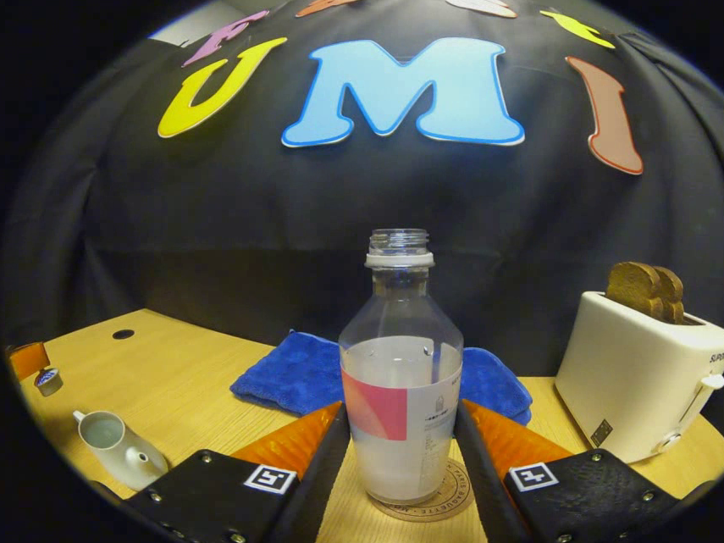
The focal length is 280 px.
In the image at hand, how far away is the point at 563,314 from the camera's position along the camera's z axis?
31.1cm

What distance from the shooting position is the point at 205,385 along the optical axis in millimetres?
286

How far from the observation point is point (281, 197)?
1.228ft

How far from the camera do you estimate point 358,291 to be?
0.37 meters

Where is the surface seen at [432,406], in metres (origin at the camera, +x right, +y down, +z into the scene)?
(0.027, 0.063, 0.095)

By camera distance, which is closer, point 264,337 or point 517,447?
point 517,447

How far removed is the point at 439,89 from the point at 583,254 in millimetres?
358

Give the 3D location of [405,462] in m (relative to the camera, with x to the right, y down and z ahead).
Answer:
(0.017, 0.106, 0.099)

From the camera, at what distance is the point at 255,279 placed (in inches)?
16.05

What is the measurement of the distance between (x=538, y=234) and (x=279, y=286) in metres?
0.39

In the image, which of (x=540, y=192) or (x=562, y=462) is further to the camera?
(x=540, y=192)

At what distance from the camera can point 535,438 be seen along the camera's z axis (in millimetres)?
73

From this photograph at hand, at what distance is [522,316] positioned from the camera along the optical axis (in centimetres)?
32.7

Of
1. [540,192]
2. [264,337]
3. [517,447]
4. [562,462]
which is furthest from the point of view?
[264,337]

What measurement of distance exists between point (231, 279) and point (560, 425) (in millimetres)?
535

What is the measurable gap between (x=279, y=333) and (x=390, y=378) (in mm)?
366

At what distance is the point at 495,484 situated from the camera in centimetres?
5.1

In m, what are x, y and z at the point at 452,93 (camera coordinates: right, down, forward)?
(0.121, -0.312, 0.305)

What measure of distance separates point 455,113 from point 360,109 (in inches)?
5.48

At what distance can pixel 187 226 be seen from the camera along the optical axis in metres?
0.42

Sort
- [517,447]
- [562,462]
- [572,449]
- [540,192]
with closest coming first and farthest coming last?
[562,462] < [517,447] < [572,449] < [540,192]

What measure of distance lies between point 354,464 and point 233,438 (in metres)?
0.13
